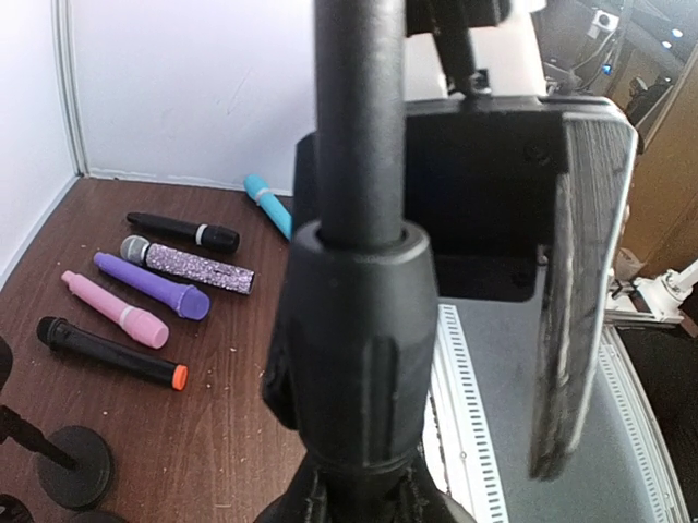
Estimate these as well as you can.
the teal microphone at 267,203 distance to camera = 27.7 inches
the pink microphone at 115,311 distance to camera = 17.8 inches
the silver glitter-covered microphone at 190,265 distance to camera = 21.3 inches
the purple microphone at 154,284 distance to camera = 19.5 inches
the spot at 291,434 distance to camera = 17.2 inches
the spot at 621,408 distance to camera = 22.6 inches
